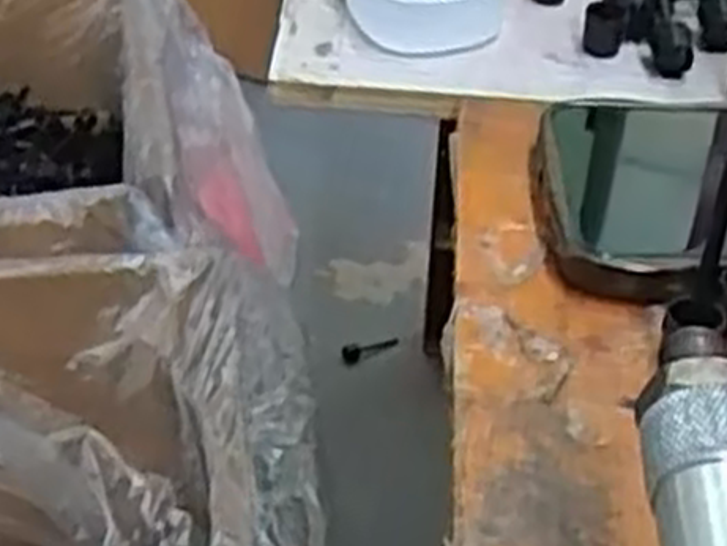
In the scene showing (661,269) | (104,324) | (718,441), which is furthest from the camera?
(104,324)

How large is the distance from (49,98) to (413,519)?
1.592ft

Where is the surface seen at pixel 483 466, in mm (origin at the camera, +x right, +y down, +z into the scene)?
(29, 46, 305)

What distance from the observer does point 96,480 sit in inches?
30.09

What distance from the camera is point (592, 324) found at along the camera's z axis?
341 mm

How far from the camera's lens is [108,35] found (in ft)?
3.376

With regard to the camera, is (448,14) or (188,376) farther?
(188,376)

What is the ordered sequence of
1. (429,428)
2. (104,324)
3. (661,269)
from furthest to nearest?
(429,428) → (104,324) → (661,269)

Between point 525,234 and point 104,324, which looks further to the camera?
point 104,324

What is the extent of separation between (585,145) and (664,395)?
0.844 feet

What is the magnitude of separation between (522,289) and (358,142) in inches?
43.00

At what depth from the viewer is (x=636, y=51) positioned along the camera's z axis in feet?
1.472

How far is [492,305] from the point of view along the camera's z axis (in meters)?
0.343

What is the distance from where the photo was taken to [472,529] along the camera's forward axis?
0.291m

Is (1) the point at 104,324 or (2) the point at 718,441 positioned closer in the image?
(2) the point at 718,441

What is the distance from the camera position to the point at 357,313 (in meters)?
1.347

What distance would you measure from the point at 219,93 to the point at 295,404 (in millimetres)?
477

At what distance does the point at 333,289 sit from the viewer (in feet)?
4.541

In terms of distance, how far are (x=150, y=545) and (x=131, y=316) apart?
0.453 feet

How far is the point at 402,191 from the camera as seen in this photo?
4.694ft

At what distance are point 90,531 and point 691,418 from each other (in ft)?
1.902

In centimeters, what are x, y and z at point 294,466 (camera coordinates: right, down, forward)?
(-3.4, 9.4, 62.8)

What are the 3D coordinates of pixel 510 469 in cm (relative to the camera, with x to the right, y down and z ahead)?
(3.5, 4.7, 30.4)
